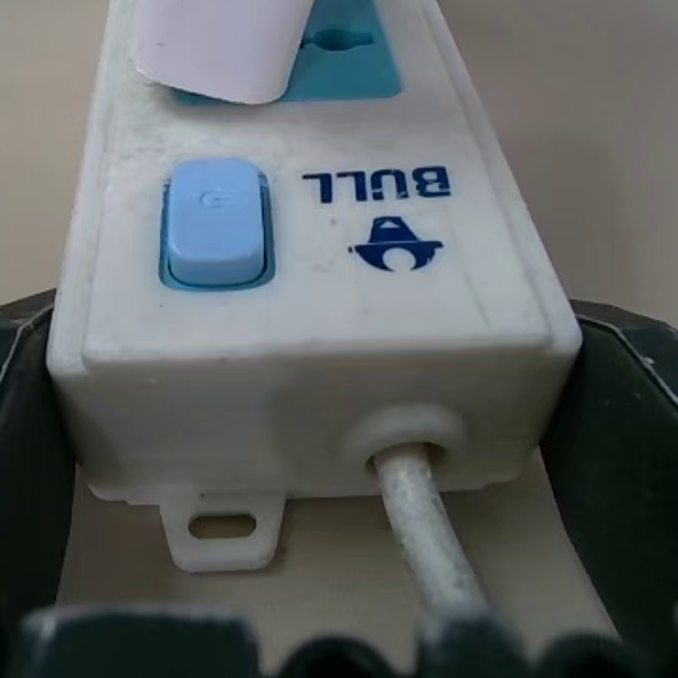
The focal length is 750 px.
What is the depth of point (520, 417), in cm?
7.9
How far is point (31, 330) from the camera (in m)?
0.077
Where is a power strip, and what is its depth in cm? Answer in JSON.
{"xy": [311, 285], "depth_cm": 7.8}
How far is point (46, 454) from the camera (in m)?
0.074
